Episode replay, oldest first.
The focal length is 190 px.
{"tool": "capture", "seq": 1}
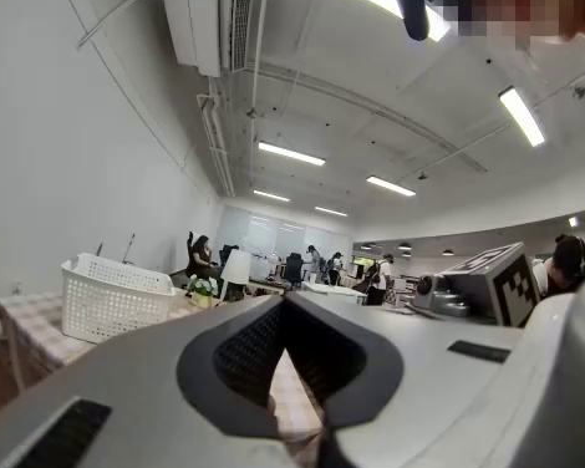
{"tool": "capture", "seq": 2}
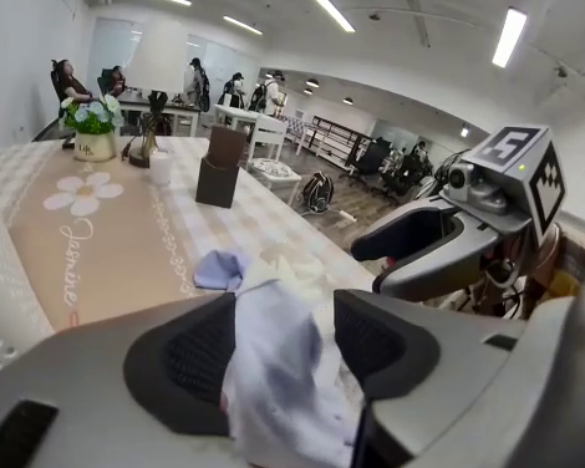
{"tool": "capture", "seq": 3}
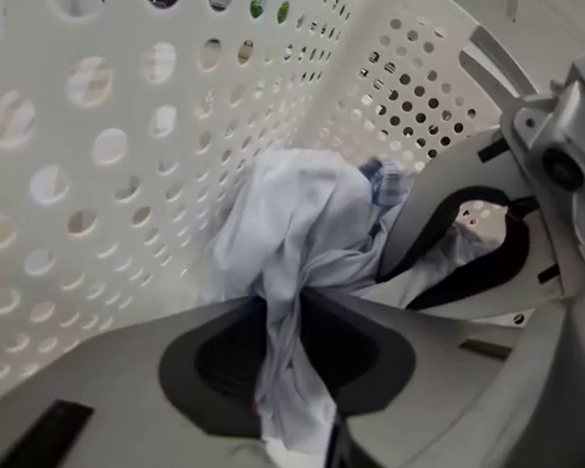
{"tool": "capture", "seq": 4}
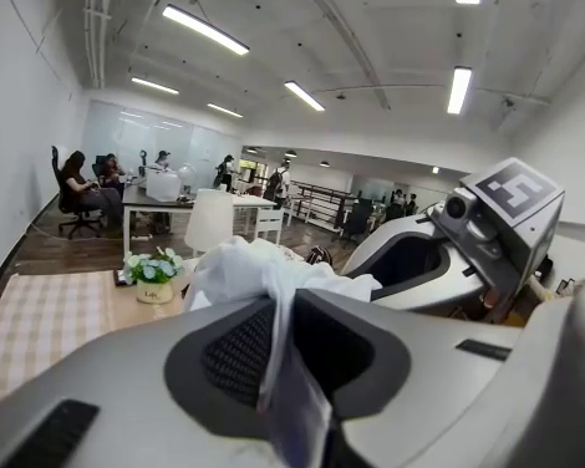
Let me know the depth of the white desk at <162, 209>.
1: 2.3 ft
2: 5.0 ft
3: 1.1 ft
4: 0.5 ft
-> 2
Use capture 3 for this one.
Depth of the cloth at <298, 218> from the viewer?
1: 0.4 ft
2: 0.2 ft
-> 1
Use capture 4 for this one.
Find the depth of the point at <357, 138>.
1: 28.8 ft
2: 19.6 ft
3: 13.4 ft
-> 3
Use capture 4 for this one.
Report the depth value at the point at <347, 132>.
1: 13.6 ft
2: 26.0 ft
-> 1
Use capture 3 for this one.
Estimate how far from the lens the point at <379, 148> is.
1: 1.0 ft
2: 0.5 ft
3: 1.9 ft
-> 2
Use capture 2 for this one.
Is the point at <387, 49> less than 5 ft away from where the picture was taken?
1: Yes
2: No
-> 2
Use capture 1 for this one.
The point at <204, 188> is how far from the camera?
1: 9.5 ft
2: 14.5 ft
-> 2
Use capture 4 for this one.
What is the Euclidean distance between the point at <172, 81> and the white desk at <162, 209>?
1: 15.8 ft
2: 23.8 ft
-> 1
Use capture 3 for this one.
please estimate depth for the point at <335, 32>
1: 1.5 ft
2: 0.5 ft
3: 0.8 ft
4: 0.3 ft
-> 4
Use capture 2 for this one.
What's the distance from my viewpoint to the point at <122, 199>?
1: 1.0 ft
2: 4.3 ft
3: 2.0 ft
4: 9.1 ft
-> 1
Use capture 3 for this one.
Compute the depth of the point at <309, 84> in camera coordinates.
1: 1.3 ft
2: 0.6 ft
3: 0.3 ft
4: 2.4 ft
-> 3
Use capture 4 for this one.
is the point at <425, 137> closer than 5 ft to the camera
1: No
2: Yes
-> 1
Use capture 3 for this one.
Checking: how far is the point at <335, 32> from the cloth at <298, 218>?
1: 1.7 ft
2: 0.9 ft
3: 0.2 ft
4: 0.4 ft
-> 4
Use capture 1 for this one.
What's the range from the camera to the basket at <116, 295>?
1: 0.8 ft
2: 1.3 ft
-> 2
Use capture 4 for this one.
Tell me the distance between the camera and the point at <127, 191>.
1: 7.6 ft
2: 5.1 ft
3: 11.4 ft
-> 2
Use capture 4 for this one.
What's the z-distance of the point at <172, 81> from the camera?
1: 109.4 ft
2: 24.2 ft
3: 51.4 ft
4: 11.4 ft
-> 4
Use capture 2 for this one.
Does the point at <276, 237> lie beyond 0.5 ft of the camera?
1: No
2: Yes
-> 2
